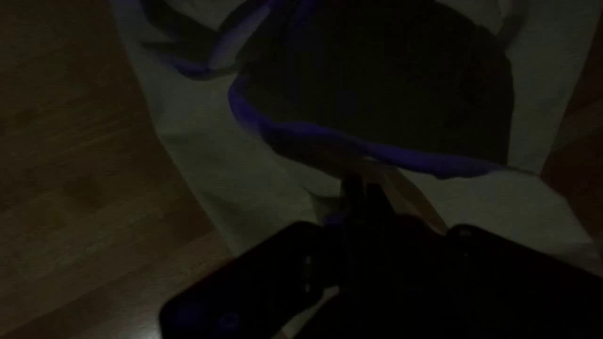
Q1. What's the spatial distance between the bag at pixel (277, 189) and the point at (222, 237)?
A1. 59 mm

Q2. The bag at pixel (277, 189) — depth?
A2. 256 mm

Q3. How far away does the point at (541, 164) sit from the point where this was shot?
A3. 304 mm

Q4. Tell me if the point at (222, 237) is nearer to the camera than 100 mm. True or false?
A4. false

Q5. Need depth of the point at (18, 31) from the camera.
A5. 212 mm

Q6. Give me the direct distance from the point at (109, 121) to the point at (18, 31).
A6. 71 mm

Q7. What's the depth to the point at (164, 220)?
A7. 255 mm

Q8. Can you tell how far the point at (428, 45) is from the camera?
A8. 262 mm

